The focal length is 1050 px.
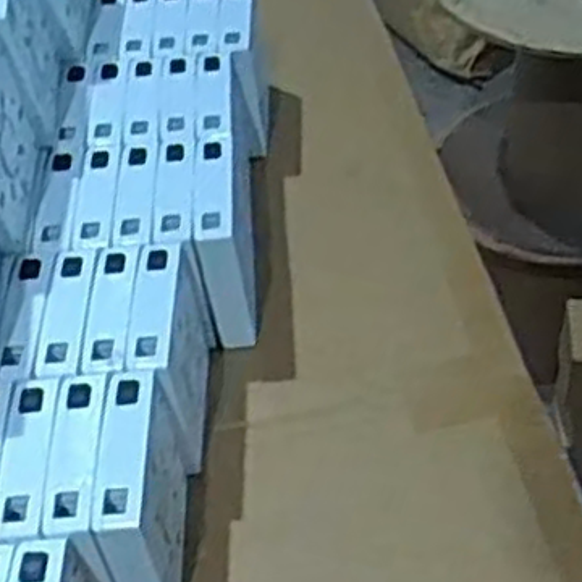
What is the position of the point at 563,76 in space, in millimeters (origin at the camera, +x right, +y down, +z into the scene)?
(306, -240, 1181)

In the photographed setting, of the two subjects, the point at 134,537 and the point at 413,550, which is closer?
the point at 134,537

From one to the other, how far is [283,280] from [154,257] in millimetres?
114

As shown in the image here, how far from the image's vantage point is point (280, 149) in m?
0.703

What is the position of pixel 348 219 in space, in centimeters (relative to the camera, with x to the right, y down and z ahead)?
(3.6, -4.5, 66.6)

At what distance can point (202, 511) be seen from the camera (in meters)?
0.528

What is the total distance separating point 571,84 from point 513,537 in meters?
0.815

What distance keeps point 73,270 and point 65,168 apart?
3.23 inches

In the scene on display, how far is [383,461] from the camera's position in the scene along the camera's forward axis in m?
0.533

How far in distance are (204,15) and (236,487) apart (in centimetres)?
31.8

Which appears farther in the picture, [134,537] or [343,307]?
[343,307]

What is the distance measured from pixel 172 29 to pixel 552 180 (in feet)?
2.419

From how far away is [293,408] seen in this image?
56.7 cm

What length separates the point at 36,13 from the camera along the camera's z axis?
0.613 m

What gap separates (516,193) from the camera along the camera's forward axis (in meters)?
1.298

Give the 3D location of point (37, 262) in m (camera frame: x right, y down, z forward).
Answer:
(-0.128, -0.014, 0.538)

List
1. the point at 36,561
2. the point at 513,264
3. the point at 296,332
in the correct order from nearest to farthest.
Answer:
the point at 36,561 < the point at 296,332 < the point at 513,264

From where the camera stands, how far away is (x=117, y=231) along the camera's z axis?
55.1 centimetres

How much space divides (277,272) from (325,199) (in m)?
0.077

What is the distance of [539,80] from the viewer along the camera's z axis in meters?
1.179

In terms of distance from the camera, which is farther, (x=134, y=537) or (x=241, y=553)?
(x=241, y=553)

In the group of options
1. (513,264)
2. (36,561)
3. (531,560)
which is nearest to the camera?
(36,561)

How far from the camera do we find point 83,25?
67.4cm
